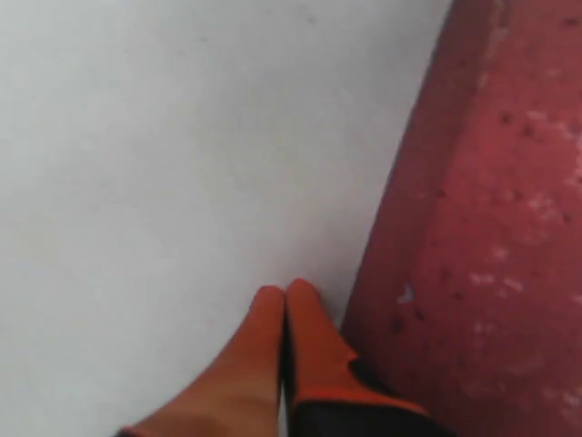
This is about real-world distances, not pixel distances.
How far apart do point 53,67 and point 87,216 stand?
1.65 inches

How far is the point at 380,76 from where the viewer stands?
11.6 centimetres

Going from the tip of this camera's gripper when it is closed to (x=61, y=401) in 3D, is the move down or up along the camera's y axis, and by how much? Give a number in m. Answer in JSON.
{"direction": "down", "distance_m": 0.031}

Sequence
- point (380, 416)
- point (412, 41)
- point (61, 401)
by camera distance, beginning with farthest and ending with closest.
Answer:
point (61, 401) > point (412, 41) > point (380, 416)

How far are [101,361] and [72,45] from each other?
92mm

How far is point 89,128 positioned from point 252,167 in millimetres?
47

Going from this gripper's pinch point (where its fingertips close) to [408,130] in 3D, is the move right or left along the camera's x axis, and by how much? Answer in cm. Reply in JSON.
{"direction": "right", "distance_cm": 3.1}

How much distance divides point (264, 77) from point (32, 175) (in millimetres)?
72

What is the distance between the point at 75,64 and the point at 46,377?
9.4 cm

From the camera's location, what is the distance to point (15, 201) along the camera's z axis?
132 millimetres

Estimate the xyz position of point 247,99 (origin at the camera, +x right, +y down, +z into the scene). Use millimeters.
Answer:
(-11, -27, 120)

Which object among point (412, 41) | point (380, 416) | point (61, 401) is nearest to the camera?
point (380, 416)

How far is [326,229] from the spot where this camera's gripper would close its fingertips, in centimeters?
2.6

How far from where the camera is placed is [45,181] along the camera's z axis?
12.9 cm

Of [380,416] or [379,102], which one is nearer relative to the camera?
[380,416]

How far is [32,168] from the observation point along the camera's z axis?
12.9cm

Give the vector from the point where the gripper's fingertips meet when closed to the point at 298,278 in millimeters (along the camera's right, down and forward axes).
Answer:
(3, -9, 7)

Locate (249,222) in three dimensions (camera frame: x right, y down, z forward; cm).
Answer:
(-1.1, 0.7, 12.6)

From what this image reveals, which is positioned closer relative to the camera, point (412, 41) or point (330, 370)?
point (330, 370)

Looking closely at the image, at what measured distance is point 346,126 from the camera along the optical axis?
0.391 feet

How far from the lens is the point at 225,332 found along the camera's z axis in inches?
5.21

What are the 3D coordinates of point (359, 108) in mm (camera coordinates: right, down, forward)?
(19, -24, 118)

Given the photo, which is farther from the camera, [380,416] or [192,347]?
[192,347]

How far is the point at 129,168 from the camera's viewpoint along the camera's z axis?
126mm

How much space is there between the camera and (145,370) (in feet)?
0.45

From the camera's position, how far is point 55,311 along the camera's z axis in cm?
13.6
